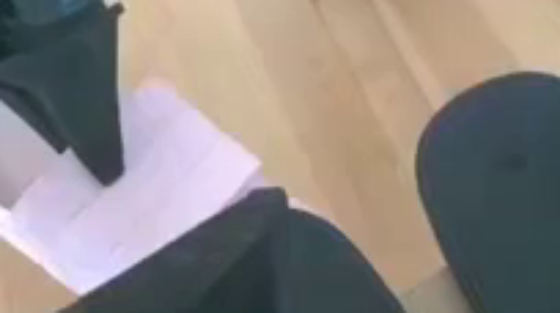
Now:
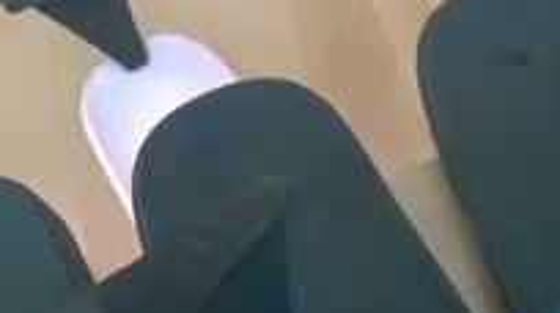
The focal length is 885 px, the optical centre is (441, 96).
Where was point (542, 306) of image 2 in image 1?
out of view
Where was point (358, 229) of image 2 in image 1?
out of view
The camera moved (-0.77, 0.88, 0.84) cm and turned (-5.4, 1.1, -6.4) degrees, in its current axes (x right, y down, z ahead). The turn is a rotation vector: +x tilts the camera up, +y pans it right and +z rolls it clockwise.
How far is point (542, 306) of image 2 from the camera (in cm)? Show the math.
Same point in image 1: out of view, so can't triangulate
Depth by eye ≈ 24.5 cm
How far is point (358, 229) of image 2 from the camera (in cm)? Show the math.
Same point in image 1: out of view, so can't triangulate
Depth by eye ≈ 26.7 cm
